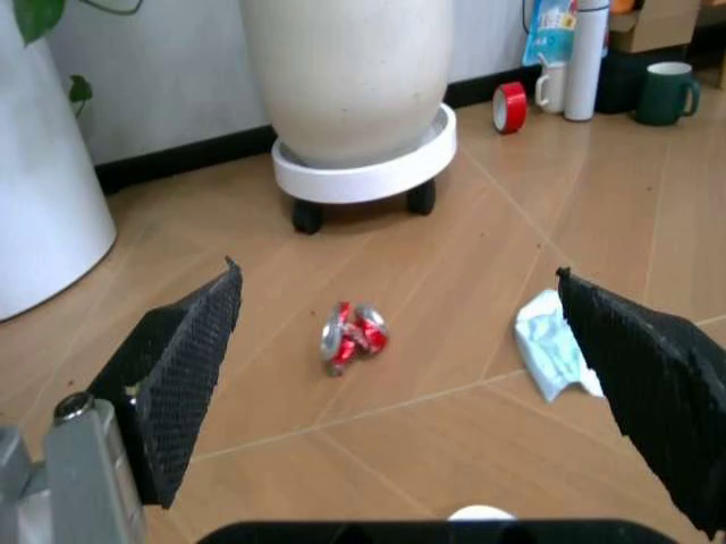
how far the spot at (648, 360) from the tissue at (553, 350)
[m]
0.393m

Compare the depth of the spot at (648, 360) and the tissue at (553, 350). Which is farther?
the tissue at (553, 350)

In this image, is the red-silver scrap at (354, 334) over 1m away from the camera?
nope

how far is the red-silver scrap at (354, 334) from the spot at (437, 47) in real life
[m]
0.396m

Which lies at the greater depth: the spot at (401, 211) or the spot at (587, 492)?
the spot at (401, 211)

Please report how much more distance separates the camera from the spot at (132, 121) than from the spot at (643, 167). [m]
0.302m

